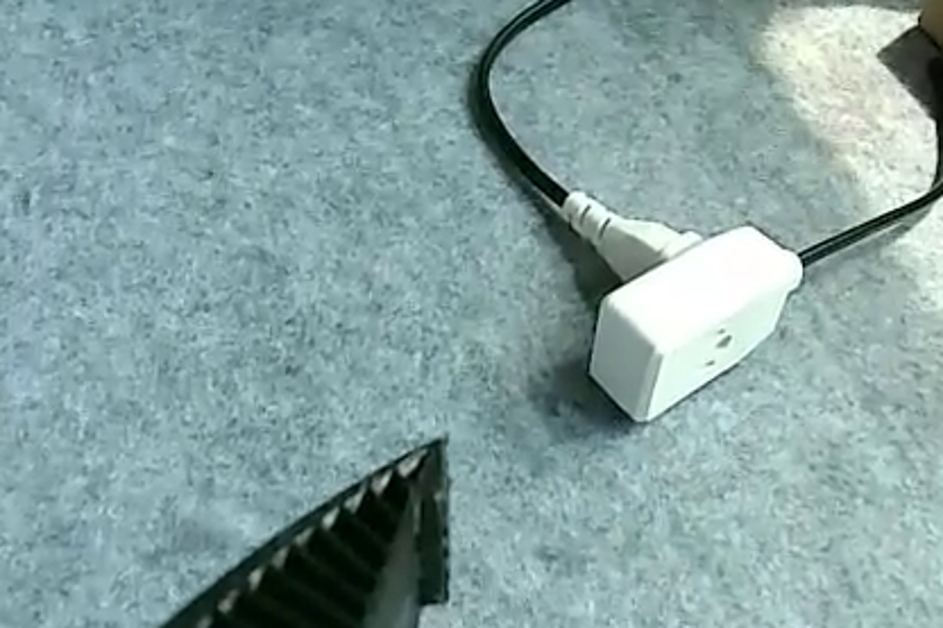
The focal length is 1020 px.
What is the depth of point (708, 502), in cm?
23.3
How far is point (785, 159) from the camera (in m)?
0.297
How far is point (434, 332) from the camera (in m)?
0.242
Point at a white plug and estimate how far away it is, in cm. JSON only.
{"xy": [690, 318], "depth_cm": 22.4}
